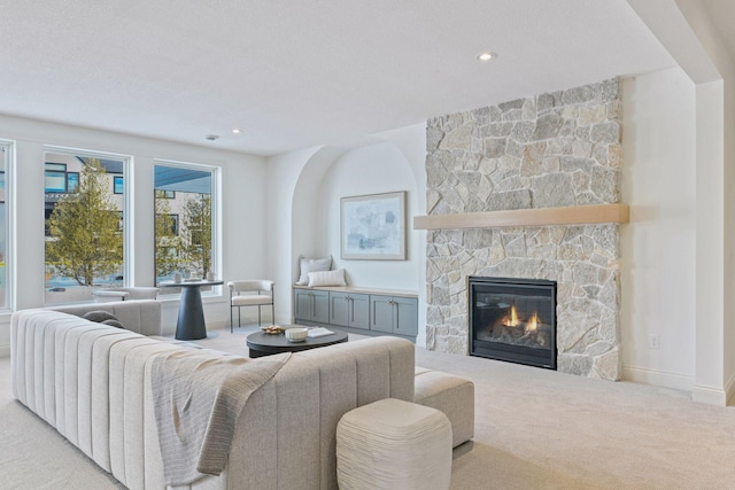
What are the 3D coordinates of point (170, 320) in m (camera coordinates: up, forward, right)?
(-1.03, 6.58, -2.68)

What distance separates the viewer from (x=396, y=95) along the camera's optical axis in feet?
15.2

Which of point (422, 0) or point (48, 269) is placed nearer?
point (422, 0)

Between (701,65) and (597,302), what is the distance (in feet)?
6.60

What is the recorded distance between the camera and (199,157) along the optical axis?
22.6 ft

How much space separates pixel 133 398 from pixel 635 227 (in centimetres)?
403

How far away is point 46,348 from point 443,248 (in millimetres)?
3764

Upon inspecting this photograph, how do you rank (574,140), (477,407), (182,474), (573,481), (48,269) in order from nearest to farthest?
(182,474), (573,481), (477,407), (574,140), (48,269)

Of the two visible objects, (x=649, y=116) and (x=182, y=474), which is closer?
(x=182, y=474)

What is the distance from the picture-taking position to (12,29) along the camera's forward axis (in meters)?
3.15

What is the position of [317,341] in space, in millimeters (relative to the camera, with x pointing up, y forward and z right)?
(-735, 3689, -381)

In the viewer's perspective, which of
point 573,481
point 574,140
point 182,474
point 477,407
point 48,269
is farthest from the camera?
point 48,269

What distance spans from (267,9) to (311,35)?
16.7 inches

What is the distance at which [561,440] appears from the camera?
2904mm

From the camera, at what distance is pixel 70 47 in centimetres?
343

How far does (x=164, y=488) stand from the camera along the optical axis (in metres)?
2.00

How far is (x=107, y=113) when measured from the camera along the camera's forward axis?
5.12 m

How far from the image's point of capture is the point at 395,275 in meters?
6.61

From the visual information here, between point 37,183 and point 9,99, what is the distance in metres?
1.13

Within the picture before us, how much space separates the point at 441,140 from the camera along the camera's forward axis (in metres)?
5.38

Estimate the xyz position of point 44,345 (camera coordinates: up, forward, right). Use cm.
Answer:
(-62, 297, -198)

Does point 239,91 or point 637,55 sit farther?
point 239,91

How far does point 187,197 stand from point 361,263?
2.65 m
